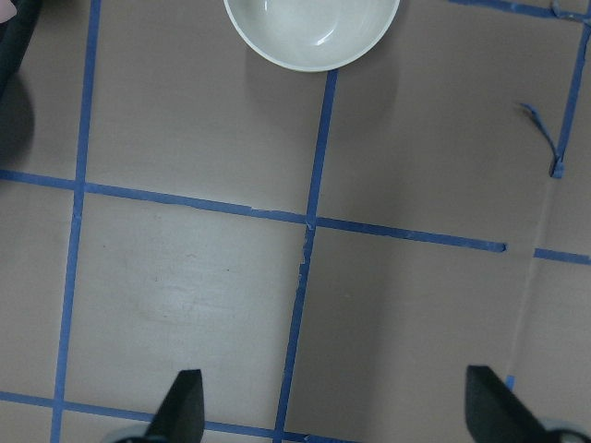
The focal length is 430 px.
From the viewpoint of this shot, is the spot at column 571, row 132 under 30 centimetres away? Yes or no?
no
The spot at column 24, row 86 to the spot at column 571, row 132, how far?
53.6 centimetres
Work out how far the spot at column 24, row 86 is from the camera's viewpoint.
41.4 centimetres
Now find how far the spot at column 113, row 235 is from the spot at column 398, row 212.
29.0 centimetres
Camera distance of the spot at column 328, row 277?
44.7 centimetres
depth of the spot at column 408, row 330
45.8 centimetres
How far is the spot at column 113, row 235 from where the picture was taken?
43.7 centimetres
